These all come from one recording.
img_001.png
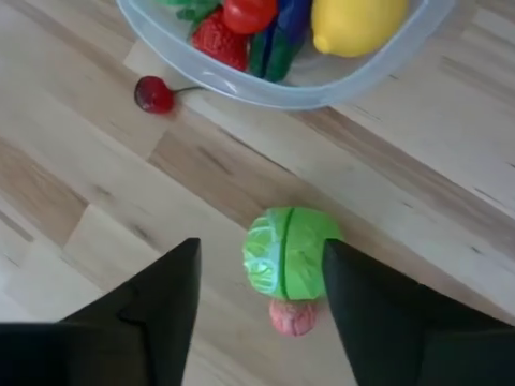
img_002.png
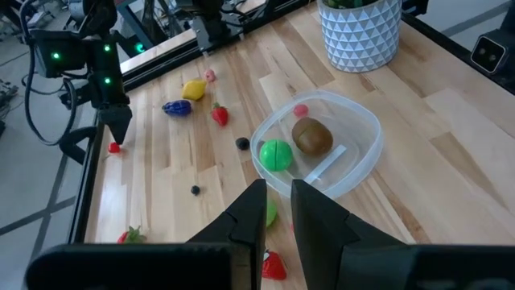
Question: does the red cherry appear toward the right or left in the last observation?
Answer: Left.

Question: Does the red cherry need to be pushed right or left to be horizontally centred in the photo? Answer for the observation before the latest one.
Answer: Right.

